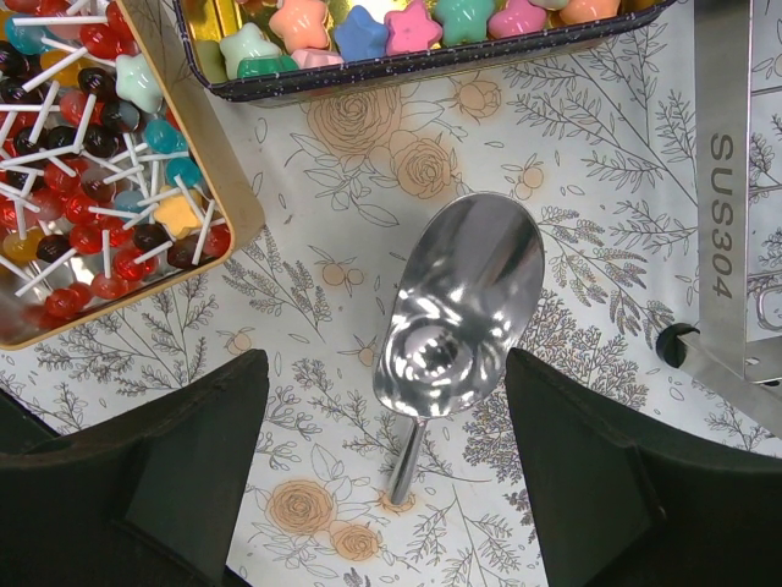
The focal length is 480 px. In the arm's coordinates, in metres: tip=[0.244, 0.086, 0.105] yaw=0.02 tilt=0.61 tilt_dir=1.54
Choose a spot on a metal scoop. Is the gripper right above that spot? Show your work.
Metal scoop: at (471, 286)
Where the gripper would land: (383, 286)
Offset right in the image ≈ 0.032 m
Offset up in the image ≈ 0.014 m
Image right, in the arm's axes = (cos(yaw), sin(yaw)) = (cos(0.02), sin(0.02)) = (1.000, 0.020)
Image up, in the arm's axes = (-sin(yaw), cos(yaw)) = (-0.020, 1.000)
Move = offset right × image right + offset up × image up = 0.032 × (1.000, 0.020) + 0.014 × (-0.020, 1.000) = (0.032, 0.015) m
New position = tip + move = (0.244, 0.086) + (0.032, 0.015) = (0.276, 0.101) m
Length of the move = √(0.032² + 0.015²) = 0.035 m
Lined up (within 0.02 m)? 0.035 ≥ 0.02, so no
